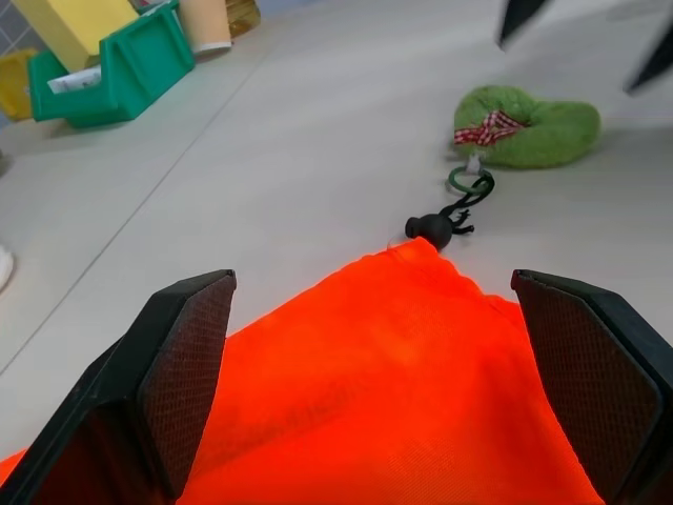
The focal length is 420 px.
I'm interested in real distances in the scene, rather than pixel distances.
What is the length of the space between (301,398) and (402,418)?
32 mm

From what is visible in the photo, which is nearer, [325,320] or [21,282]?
[325,320]

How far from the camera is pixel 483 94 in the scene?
22.7 centimetres

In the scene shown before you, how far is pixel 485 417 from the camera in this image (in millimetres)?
112

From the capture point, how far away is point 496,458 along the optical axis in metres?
0.10

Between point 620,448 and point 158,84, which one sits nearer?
point 620,448

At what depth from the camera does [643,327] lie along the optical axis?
6.8 cm

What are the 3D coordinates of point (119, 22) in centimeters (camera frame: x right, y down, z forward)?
(-25.0, -26.5, 47.2)

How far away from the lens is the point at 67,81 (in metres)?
0.43

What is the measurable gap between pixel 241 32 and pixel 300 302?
56.4cm

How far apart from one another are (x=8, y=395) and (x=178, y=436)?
0.17 metres

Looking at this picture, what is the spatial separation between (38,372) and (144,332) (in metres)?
0.17

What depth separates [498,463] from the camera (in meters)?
0.10

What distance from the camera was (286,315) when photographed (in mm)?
159

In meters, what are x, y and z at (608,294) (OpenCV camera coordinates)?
(0.051, 0.008, 0.077)

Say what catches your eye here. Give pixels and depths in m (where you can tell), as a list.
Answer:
- black cord [464, 201]
- green tag [526, 133]: 0.200 m

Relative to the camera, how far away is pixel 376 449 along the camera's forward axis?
0.12m
